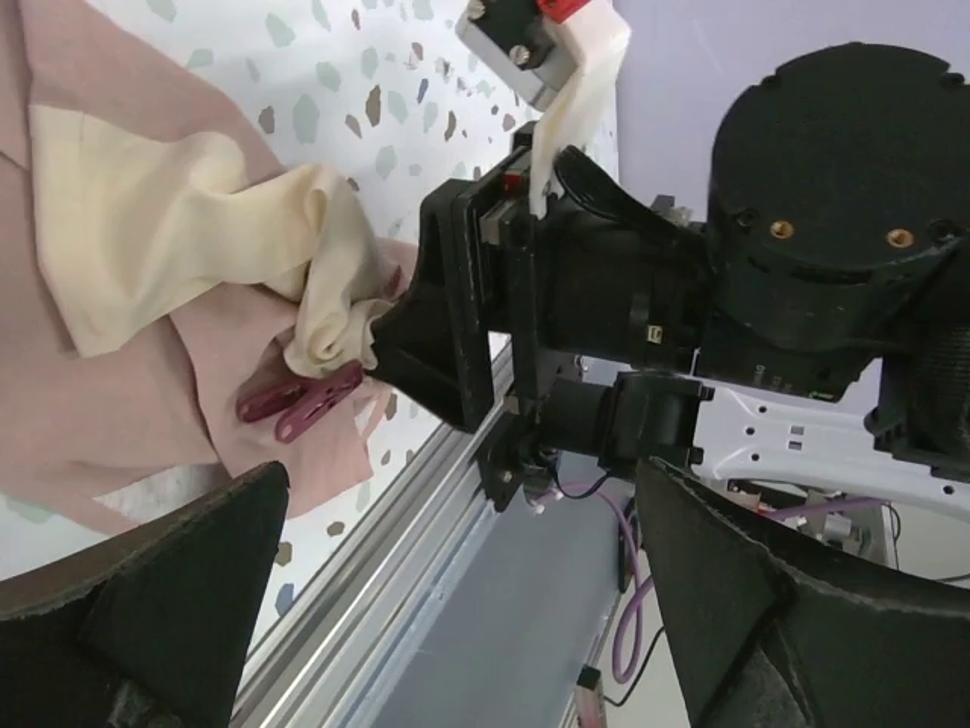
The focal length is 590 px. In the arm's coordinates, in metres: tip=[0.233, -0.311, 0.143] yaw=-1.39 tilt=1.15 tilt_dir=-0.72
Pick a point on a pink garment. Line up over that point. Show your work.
Pink garment: at (99, 423)
Going straight down, the gripper lands at: (156, 394)
Gap right in the image: about -0.019 m
Gap up in the image: about -0.007 m
Image right, in the arm's axes = (cos(yaw), sin(yaw)) = (cos(-1.39), sin(-1.39)) = (0.180, -0.984)
Image up, in the arm's axes = (-sin(yaw), cos(yaw)) = (0.984, 0.180)
Move = gap right * image right + gap up * image up = -0.019 * (0.180, -0.984) + (-0.007) * (0.984, 0.180) = (-0.010, 0.017) m
New position = tip + move = (0.233, -0.311) + (-0.010, 0.017) = (0.223, -0.294) m
Length of the move = sqrt((-0.010)^2 + 0.017^2) = 0.01972 m
Lined up already (within 0.02 m)? 0.01972 < 0.02, so yes
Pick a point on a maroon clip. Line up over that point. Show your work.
Maroon clip: at (300, 398)
Going straight down, the gripper lands at: (156, 394)
Gap right in the image: about 0.058 m
Gap up in the image: about -0.015 m
Image right, in the arm's axes = (cos(yaw), sin(yaw)) = (cos(-1.39), sin(-1.39)) = (0.180, -0.984)
Image up, in the arm's axes = (-sin(yaw), cos(yaw)) = (0.984, 0.180)
Move = gap right * image right + gap up * image up = 0.058 * (0.180, -0.984) + (-0.015) * (0.984, 0.180) = (-0.004, -0.060) m
New position = tip + move = (0.233, -0.311) + (-0.004, -0.060) = (0.229, -0.371) m
Length of the move = sqrt((-0.004)^2 + (-0.060)^2) = 0.060 m
Lined up already (within 0.02 m)? 0.060 >= 0.02, so no
